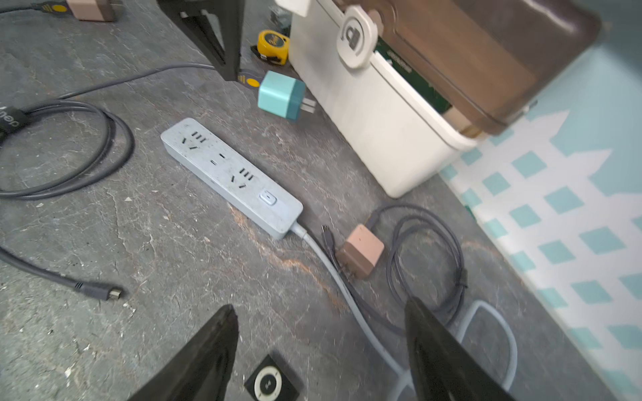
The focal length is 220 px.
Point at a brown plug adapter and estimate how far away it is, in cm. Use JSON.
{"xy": [359, 252], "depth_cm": 25.4}
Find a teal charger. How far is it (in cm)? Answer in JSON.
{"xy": [282, 91], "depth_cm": 23.4}
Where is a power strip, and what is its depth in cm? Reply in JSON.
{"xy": [252, 192], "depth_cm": 24.9}
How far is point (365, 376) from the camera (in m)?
0.224
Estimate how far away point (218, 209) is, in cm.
25.8
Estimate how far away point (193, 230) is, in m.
0.240
